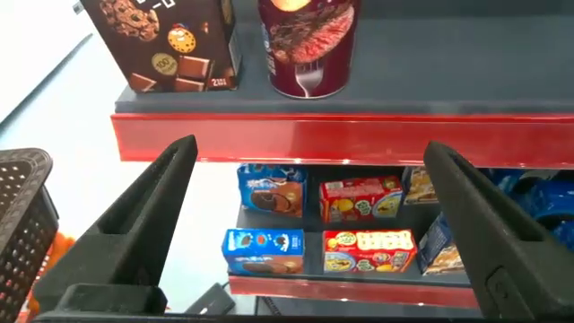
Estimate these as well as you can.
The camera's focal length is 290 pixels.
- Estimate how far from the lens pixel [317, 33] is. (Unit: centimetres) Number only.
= 18.5
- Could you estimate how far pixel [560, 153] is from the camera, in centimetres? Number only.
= 21.0
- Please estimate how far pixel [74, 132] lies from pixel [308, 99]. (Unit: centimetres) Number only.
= 179.6
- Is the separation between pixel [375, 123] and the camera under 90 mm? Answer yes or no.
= no
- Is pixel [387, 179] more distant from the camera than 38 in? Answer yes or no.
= no
